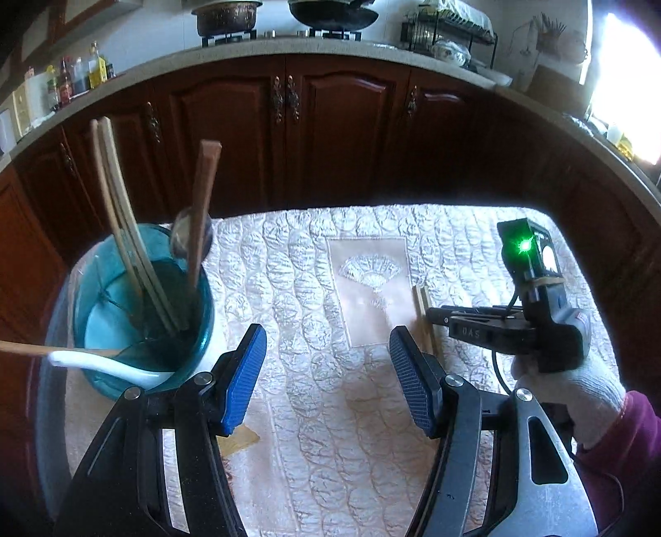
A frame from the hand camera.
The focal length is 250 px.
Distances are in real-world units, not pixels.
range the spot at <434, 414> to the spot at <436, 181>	1.095 meters
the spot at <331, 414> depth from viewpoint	0.208 meters
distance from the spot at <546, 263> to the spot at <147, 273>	0.301 meters
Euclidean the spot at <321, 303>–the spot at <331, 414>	0.121 meters
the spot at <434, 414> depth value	0.067 meters
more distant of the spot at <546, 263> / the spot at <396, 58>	The spot at <396, 58>
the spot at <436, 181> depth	0.975 meters
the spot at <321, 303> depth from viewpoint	0.283 meters
